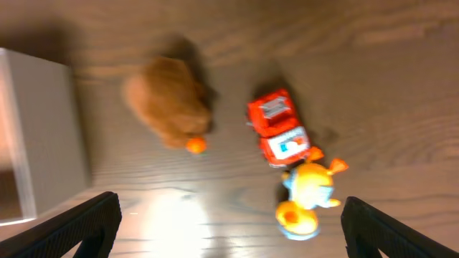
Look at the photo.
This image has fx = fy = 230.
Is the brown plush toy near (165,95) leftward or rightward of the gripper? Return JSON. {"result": "left"}
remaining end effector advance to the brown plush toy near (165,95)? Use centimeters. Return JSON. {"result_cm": 17.2}
